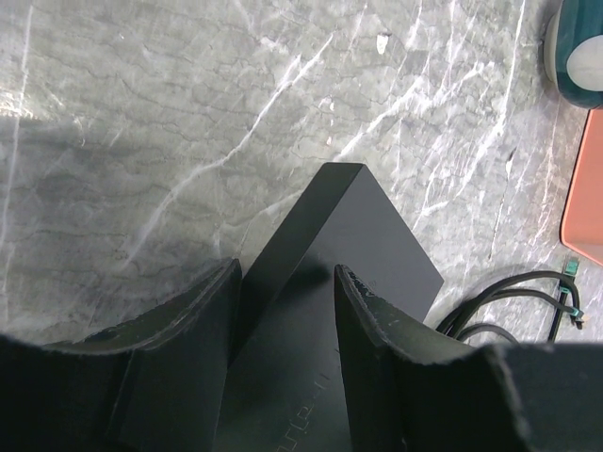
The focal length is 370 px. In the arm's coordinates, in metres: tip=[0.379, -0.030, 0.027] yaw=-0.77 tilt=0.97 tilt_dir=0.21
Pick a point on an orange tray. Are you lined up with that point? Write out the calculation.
Orange tray: at (582, 217)
Going straight down, the gripper lands at: (285, 272)
Gap right in the image ≈ 0.387 m
Gap up in the image ≈ 0.003 m
Image right, in the arm's axes = (cos(yaw), sin(yaw)) = (cos(-0.77), sin(-0.77)) = (0.718, -0.696)
Image up, in the arm's axes = (-sin(yaw), cos(yaw)) = (0.696, 0.718)
Move = gap right × image right + gap up × image up = 0.387 × (0.718, -0.696) + 0.003 × (0.696, 0.718) = (0.280, -0.267) m
Target = tip + move = (0.379, -0.030) + (0.280, -0.267) = (0.659, -0.297) m
Length of the move = √(0.280² + (-0.267)²) = 0.387 m
Lined up (within 0.02 m)? 0.387 ≥ 0.02, so no
